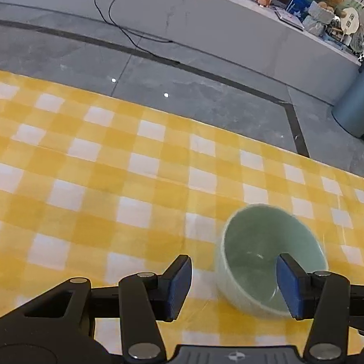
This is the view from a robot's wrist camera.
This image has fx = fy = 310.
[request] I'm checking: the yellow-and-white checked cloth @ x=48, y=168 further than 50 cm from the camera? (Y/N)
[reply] N
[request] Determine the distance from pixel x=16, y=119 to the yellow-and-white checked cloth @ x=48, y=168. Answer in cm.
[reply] 8.1 cm
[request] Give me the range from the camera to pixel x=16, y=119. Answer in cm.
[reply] 29.9 cm
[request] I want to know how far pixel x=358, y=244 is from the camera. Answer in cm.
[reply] 34.3 cm
